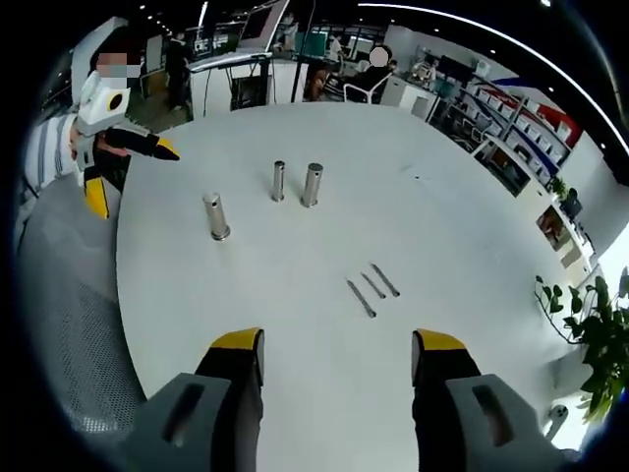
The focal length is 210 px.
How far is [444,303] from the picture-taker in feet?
0.822

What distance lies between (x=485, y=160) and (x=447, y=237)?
4893 millimetres

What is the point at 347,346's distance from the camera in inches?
7.75

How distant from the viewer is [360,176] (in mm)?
380

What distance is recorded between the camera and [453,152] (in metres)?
0.651

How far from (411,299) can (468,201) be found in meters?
0.368

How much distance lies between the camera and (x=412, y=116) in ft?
2.756

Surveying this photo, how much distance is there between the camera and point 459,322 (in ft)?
0.775

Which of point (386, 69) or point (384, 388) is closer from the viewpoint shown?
point (384, 388)

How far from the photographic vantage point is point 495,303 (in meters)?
0.268

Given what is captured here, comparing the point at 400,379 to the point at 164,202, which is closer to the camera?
the point at 400,379

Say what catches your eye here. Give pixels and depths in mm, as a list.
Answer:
- cotter pins (372,285): 246 mm

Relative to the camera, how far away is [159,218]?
0.233 meters

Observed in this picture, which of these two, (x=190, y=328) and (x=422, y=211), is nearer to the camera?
(x=190, y=328)

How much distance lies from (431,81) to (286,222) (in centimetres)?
474.4

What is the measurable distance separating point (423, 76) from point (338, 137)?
456.2cm

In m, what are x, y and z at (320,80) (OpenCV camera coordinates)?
(-0.076, -1.761, 1.781)

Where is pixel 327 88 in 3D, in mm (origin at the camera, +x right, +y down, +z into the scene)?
(-1, -1663, 1837)
